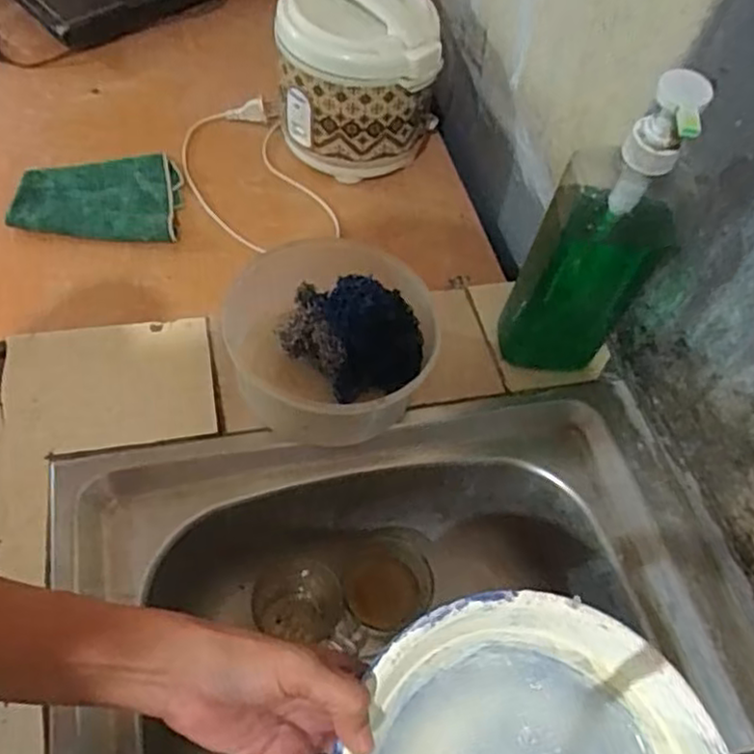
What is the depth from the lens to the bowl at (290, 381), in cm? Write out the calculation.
Edge pixels: (222, 342), (440, 342)
Actual span parallel to the image plane ≈ 18.2 cm
Span in the image = 440 - 222 = 218 px
Focal length ≈ 690 px
Depth = focal length * actual span / span in the image = 690 * 18.2 / 218 = 57.6 cm
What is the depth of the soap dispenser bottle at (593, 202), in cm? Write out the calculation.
Edge pixels: (681, 68), (547, 370)
Actual span parallel to the image plane ≈ 25.9 cm
Span in the image = sqrt((681 - 547)^2 + (370 - 68)^2) = 330 px
Depth = focal length * actual span / span in the image = 690 * 25.9 / 330 = 54.2 cm
